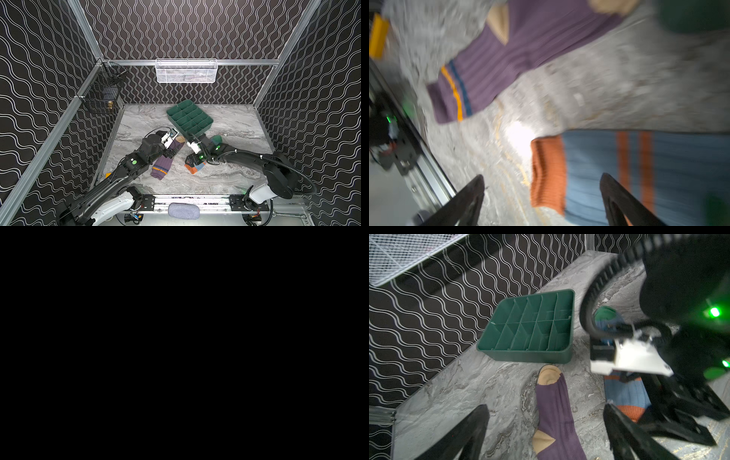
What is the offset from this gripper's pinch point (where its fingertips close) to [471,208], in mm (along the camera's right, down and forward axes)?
(-43, 6, -16)

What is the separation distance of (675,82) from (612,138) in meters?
0.075

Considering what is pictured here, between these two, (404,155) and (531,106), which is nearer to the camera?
(531,106)

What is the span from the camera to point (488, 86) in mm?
190

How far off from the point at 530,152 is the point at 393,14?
0.448 meters

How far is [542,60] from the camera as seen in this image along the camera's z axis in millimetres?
162

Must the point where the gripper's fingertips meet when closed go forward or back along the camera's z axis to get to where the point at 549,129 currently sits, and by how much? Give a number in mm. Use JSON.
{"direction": "forward", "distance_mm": 70}

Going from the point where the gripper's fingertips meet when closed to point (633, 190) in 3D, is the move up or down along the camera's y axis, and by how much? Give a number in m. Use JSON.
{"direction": "down", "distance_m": 0.024}

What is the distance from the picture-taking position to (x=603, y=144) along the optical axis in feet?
0.462

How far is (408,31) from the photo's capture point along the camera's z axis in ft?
0.915

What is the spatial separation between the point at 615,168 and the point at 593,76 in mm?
97

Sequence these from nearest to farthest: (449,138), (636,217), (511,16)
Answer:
(636,217)
(511,16)
(449,138)

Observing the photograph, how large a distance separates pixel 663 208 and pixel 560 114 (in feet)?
0.416

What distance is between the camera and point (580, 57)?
0.152 m

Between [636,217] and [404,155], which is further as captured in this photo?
[404,155]

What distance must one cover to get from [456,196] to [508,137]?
114 mm

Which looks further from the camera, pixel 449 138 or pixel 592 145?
pixel 449 138

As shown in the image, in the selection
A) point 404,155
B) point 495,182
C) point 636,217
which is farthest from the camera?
point 404,155

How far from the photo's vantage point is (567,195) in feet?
0.489

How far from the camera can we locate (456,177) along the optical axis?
221 millimetres

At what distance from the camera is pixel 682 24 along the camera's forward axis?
115 mm

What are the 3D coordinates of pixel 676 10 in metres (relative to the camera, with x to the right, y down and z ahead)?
(0.120, -0.084, 0.114)

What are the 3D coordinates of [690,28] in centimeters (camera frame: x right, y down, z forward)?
(13.2, -6.8, 11.4)

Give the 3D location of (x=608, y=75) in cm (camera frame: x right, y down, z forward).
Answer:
(7.2, -3.6, 14.1)

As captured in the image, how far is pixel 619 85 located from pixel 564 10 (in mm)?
103

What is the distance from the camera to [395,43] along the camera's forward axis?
29.8 centimetres

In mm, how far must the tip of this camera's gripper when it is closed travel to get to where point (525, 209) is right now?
113
